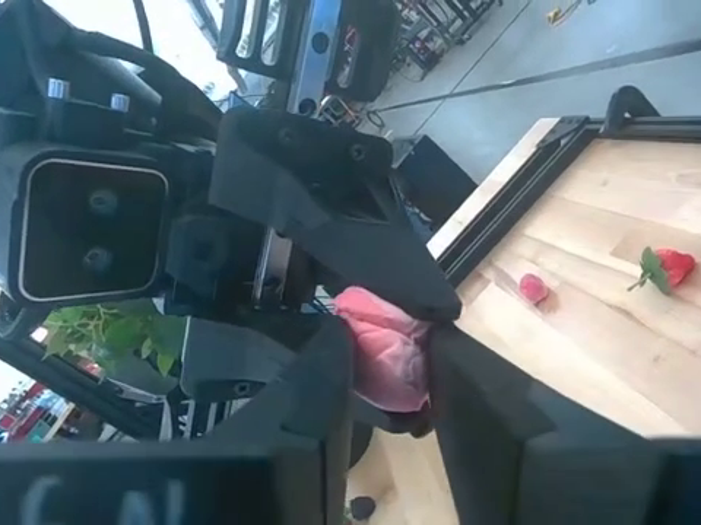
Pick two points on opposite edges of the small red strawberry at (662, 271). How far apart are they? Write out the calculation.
Real size ≈ 3.6 cm
Edge pixels: (660, 290), (665, 248)
Size in pixels = sqrt((665 - 660)^2 + (290 - 248)^2) = 42 px
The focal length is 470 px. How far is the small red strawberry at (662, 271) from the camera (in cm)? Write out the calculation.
Distance = focal length * real size / size in pixels = 470 * 3.6 / 42 = 40.3 cm
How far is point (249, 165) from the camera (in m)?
0.135
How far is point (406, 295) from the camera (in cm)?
10.8
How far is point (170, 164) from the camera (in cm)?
16.4
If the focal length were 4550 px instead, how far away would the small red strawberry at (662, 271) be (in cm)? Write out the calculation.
Distance = focal length * real size / size in pixels = 4550 * 3.6 / 42 = 390.0 cm
